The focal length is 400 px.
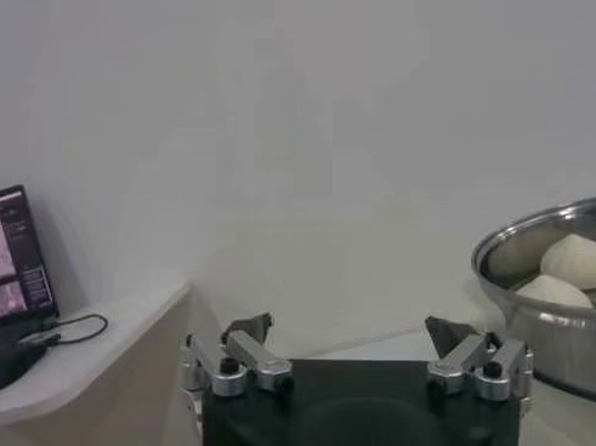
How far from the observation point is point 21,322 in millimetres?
771

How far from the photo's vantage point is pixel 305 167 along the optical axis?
2.350ft

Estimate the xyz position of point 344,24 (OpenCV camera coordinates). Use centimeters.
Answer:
(7.7, -32.8, 66.2)

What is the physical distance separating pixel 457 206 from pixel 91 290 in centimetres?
71.6

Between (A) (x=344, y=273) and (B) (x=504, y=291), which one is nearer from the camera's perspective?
(B) (x=504, y=291)

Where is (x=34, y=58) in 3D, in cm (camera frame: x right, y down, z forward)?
(-46.6, -29.2, 75.5)

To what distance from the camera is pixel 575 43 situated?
1.978 feet

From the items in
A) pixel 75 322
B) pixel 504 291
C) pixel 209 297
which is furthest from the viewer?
pixel 209 297

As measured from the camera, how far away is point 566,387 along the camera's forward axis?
281mm

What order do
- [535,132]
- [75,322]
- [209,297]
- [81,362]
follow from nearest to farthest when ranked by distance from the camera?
[81,362] < [535,132] < [75,322] < [209,297]

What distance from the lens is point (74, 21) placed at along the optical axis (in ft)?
2.405

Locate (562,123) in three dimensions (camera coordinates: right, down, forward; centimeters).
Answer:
(43.8, -16.6, 62.6)

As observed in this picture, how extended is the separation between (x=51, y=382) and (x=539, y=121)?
78.4cm

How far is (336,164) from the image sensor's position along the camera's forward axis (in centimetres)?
70.7

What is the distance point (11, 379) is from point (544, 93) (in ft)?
2.828

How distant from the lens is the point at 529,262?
1.515ft

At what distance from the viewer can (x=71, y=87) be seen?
755mm

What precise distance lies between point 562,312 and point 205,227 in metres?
0.616

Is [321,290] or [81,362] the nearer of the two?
[81,362]

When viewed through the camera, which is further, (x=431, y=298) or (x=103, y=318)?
(x=431, y=298)

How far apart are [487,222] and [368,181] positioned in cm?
22.3

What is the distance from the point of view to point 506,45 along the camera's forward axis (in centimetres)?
62.4

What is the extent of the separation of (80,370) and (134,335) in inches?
3.73
